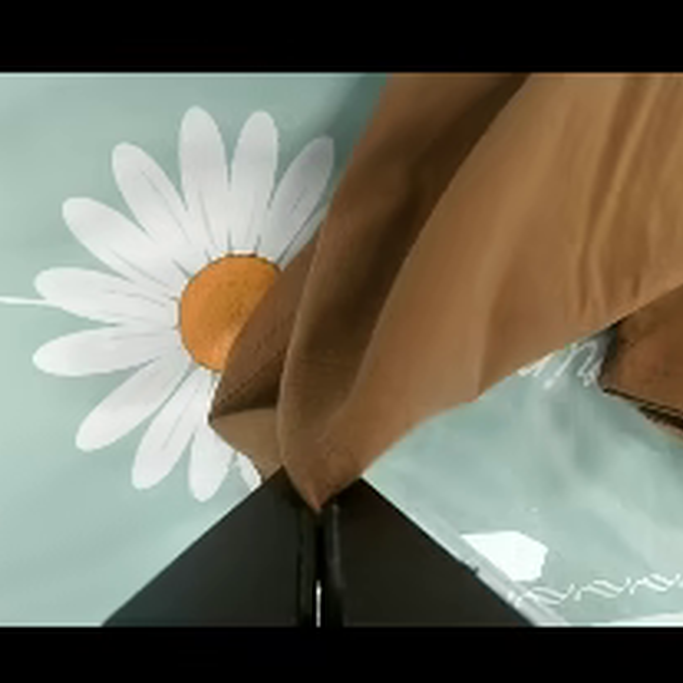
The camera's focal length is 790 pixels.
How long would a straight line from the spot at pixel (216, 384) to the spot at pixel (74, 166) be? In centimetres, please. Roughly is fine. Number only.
8
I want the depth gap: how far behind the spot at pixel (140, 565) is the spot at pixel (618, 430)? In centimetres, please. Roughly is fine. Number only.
8
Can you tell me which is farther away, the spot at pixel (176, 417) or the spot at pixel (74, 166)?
spot at pixel (176, 417)
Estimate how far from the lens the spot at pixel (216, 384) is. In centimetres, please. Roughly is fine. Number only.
25
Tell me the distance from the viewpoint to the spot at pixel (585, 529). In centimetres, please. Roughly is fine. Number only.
34
